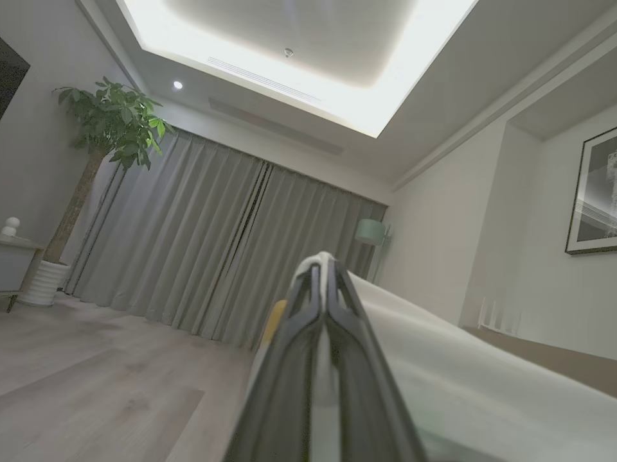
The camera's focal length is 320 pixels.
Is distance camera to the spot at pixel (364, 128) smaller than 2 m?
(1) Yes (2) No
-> (2)
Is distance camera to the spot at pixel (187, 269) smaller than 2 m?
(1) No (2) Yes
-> (1)
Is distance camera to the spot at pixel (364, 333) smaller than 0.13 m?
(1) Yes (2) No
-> (1)
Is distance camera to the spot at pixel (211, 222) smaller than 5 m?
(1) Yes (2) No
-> (1)
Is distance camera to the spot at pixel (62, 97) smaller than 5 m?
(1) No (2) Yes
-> (2)
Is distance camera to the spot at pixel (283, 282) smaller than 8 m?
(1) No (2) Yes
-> (2)
